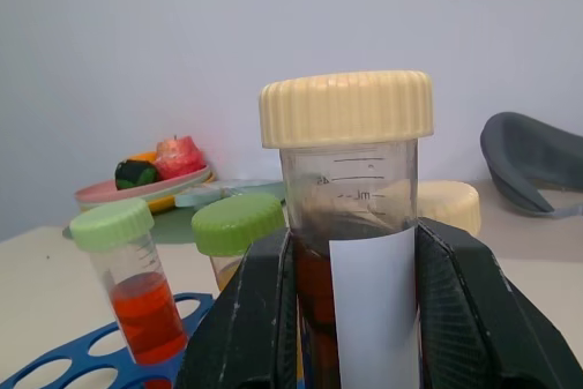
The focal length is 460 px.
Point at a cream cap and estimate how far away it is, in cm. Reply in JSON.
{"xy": [359, 106], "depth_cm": 7.7}
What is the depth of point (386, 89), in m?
0.077
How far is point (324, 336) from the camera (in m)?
0.088
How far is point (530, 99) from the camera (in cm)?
48.3
